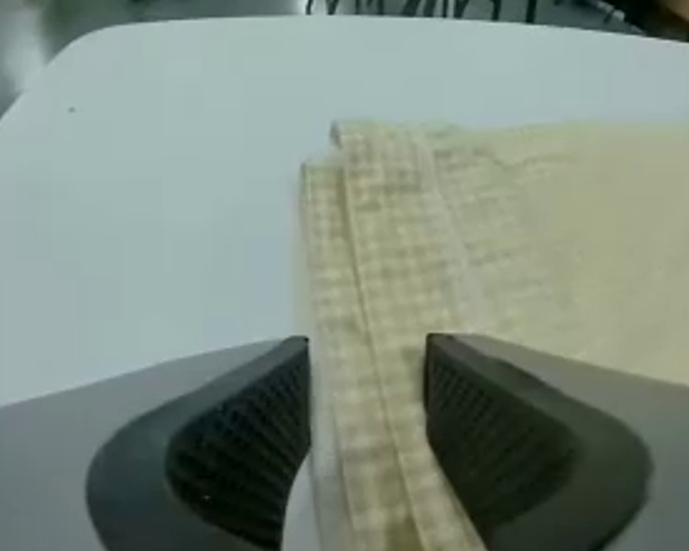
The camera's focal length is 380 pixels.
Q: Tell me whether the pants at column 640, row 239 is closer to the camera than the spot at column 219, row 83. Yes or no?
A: Yes.
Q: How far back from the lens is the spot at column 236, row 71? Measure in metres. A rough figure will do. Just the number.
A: 0.22
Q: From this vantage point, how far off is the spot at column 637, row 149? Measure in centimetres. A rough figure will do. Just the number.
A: 21
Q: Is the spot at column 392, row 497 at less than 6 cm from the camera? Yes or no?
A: No.
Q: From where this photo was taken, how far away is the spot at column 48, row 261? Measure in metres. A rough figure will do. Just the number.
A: 0.14
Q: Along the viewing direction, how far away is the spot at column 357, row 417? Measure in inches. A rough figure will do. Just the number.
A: 5
